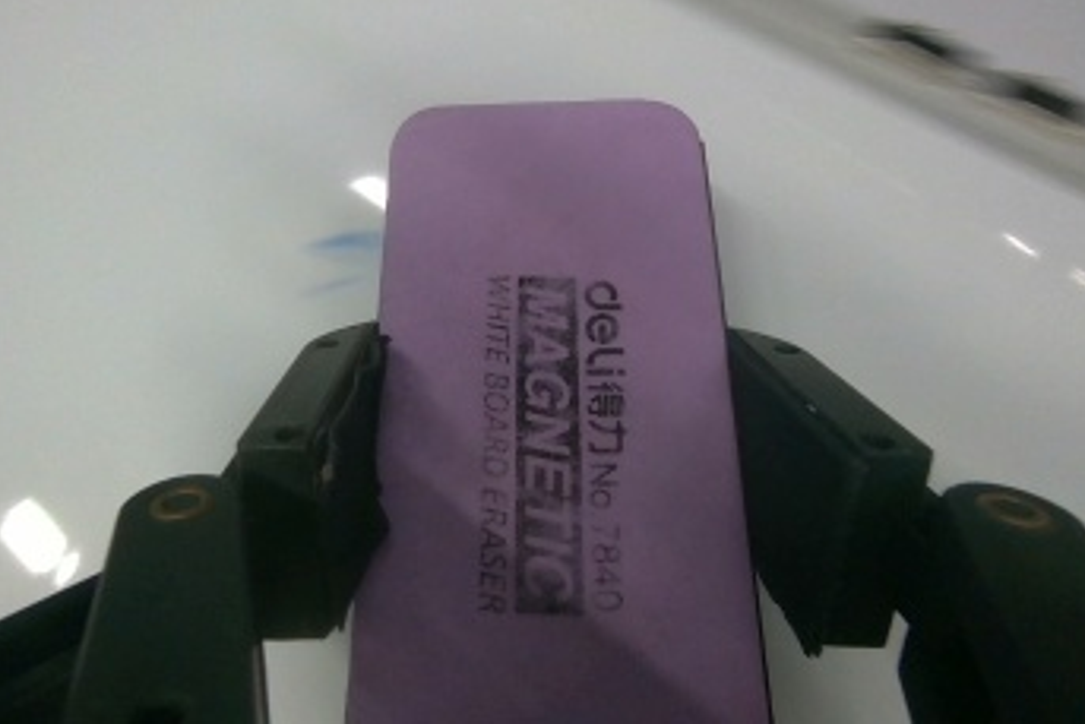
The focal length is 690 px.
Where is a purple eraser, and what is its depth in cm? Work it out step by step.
Location: (558, 602)
Edges: (384, 412), (729, 412)
Span in pixels = 729 − 384 = 345 px
Real span ≈ 4.3 cm
Distance = focal length × real span / span in pixels = 690 × 4.3 / 345 = 8.6 cm
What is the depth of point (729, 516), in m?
0.080
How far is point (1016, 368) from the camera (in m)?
0.121
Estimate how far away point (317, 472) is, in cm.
6.8
